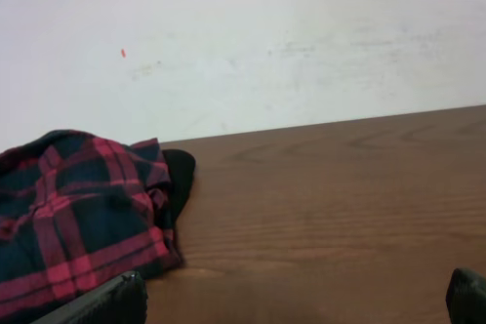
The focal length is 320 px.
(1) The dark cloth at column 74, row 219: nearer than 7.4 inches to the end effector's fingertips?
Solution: No
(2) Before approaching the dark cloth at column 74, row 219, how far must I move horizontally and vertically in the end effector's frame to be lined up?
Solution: Left 7.1 inches, then down 3.1 inches
